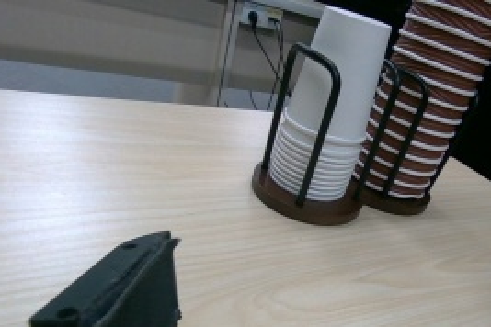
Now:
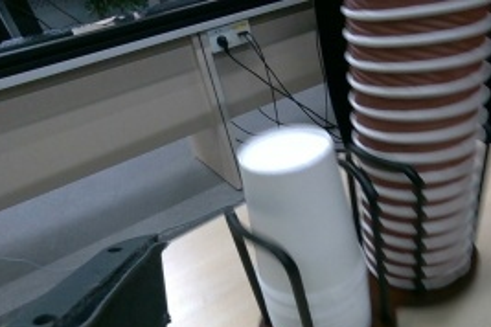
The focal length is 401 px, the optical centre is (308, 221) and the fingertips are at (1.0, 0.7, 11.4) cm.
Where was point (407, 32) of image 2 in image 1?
[457, 3]
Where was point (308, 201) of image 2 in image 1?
[362, 48]
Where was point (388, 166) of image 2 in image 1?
[412, 77]
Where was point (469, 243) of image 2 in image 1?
[429, 183]
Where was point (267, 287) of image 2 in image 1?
[288, 115]
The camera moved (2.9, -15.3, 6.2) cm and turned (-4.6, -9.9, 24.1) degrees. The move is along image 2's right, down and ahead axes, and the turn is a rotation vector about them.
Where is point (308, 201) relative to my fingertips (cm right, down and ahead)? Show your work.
In image 1: (362, 48)
Lens distortion: small
Corrected for the turn = (362, 48) rotated by (4.6, 9.9, -24.1) degrees = (348, -18)
Parallax in y = -18 - 201 = -219 px
Pixels from centre = -18 - 221 = -239 px
Depth = (focal length * move down - pixels from centre * move ahead) / parallax = (401 * (-15.3) - (-239) * 6.2) / (-219) = (-6135.3 - (-1481.8)) / (-219) = -4653.5 / (-219) = 21.2 cm
Right of the camera = (x - centre x) * depth / focal length = (308 - 308) * 21.2 / 401 = 0.0 cm
Down from the camera = (y - centre y) * depth / focal length = (201 - 221) * 21.2 / 401 = -1.1 cm
From the fingertips = (right, down, depth) - fingertips = (0.0, -1.1, 21.2) - (1.0, 0.7, 11.4) = (-1.0, -1.8, 9.8) cm
Between the fingers? no
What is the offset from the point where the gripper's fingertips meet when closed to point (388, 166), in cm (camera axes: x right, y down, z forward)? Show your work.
In image 1: (412, 77)
Lens distortion: small
Corrected for the turn = (412, 77) rotated by (4.6, 9.9, -24.1) degrees = (410, -16)
Parallax in y = -16 - 166 = -182 px
Pixels from centre = -16 - 221 = -237 px
Depth = (focal length * move down - pixels from centre * move ahead) / parallax = (401 * (-15.3) - (-237) * 6.2) / (-182) = (-6135.3 - (-1469.4)) / (-182) = -4665.9 / (-182) = 25.6 cm
Right of the camera = (x - centre x) * depth / focal length = (388 - 308) * 25.6 / 401 = 5.1 cm
Down from the camera = (y - centre y) * depth / focal length = (166 - 221) * 25.6 / 401 = -3.5 cm
From the fingertips = (right, down, depth) - fingertips = (5.1, -3.5, 25.6) - (1.0, 0.7, 11.4) = (4.1, -4.2, 14.2) cm
Between the fingers? no
